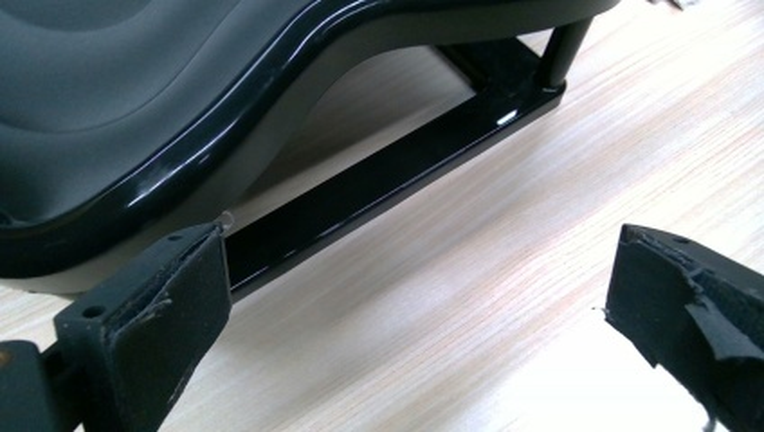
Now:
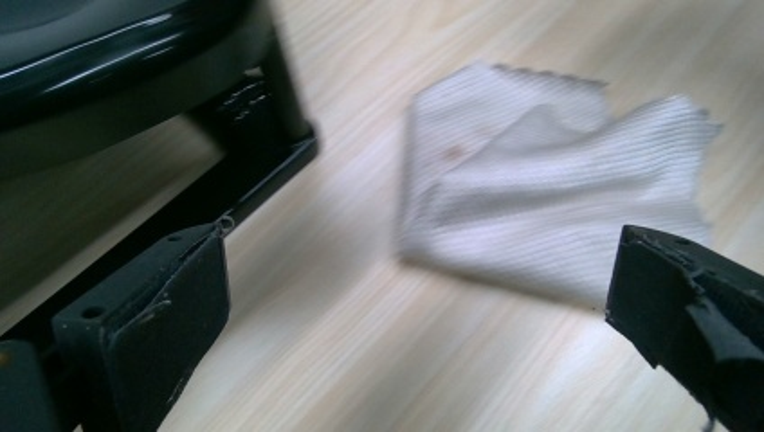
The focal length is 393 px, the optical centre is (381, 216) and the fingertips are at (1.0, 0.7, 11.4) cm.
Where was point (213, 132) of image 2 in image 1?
[466, 71]
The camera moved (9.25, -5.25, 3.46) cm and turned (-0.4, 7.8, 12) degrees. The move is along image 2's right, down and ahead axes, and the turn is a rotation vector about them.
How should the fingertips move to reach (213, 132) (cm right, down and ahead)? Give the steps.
In image 1: (466, 71)
Lens distortion: small
Without the rotation = (466, 71) rotated by (0.4, -7.8, -12) degrees = (380, 61)
Parallax in x = 380 - 213 = 167 px
Pixels from centre = 380 - 381 = -1 px
Depth = (focal length × move right - pixels from centre × move ahead) / parallax = (393 × 9.25 - (-1) × 3.46) / 167 = (3635.25 - (-3.46)) / 167 = 3638.71 / 167 = 21.8 cm
Right of the camera = (x - centre x) × depth / focal length = (213 - 381) × 21.8 / 393 = -9.3 cm
Down from the camera = (y - centre y) × depth / focal length = (132 - 216) × 21.8 / 393 = -4.7 cm
Offset = (right, down, depth) - fingertips = (-9.3, -4.7, 21.8) - (1.0, 0.7, 11.4) = (-10.3, -5.4, 10.4) cm
Between the fingers? no
